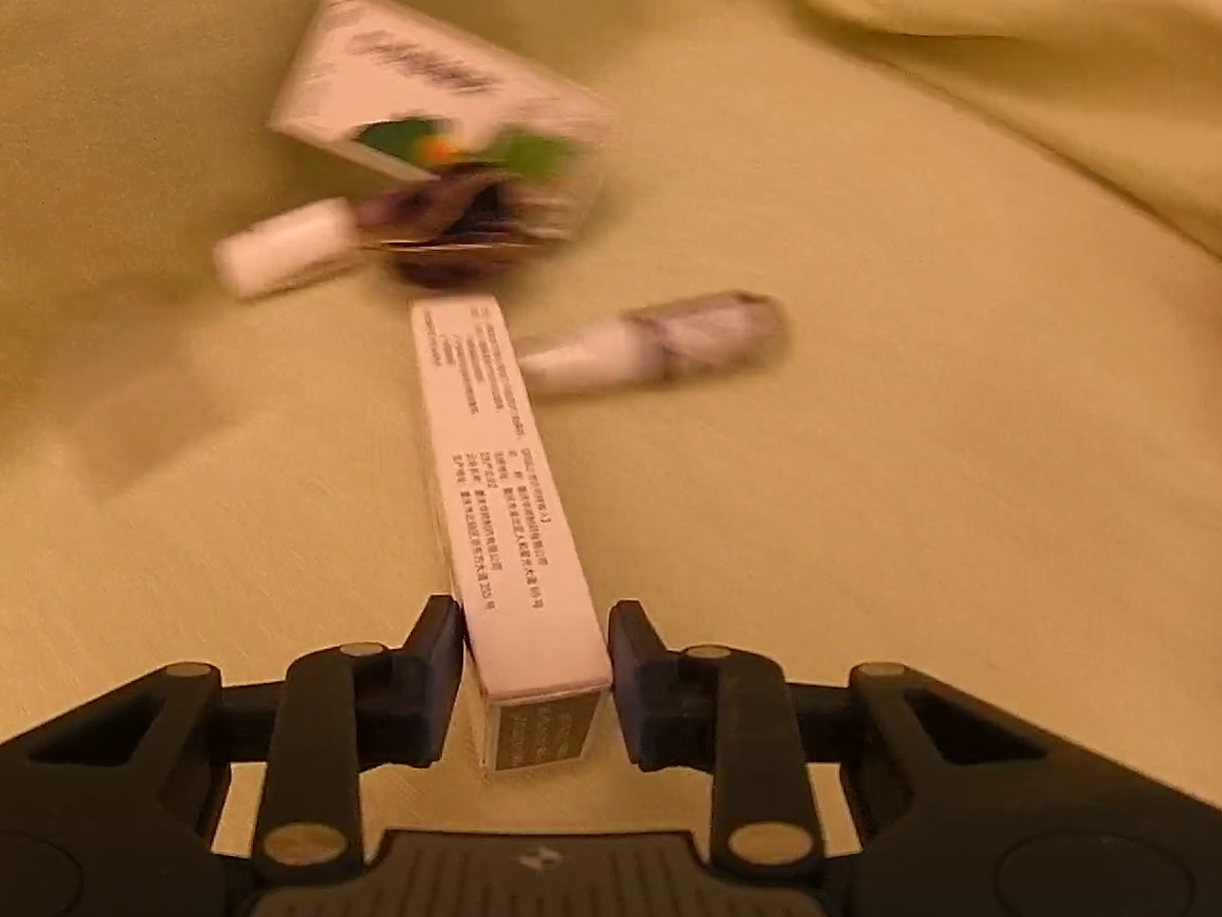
> Any idea how wide the long white medicine box is in centimetres?
2.6 cm
> Quick check: how far is the green-covered sofa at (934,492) from the long white medicine box at (502,479) in centimetres?
14.8 cm
> The green-covered sofa vs the long white medicine box, which is nearer the lens?
The long white medicine box
